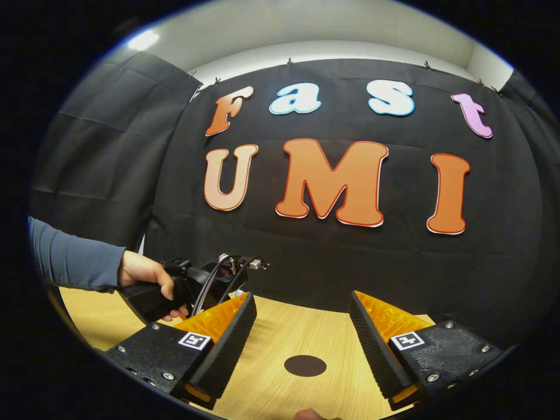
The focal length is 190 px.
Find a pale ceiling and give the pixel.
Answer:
[300, 29]

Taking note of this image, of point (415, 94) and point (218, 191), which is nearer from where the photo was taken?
point (415, 94)

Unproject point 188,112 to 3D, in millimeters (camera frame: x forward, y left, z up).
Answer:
(976, 629, 732)

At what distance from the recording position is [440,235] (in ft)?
1.335

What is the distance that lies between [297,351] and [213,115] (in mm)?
1284

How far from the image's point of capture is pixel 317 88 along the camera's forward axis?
0.669 m

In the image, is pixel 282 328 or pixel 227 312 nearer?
pixel 227 312

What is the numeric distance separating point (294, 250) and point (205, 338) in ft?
1.929

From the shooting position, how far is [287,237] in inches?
25.79

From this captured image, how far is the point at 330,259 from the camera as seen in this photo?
0.582 metres

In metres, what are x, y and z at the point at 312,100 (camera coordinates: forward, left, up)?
(0.669, -0.126, 0.538)

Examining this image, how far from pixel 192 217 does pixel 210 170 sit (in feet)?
0.940

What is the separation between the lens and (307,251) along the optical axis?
2.031 feet

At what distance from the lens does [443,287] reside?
38.6 centimetres

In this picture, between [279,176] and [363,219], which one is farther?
[279,176]

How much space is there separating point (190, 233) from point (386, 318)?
95.8 cm

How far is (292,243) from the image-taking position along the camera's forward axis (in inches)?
25.45

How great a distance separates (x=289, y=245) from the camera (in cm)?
65.2
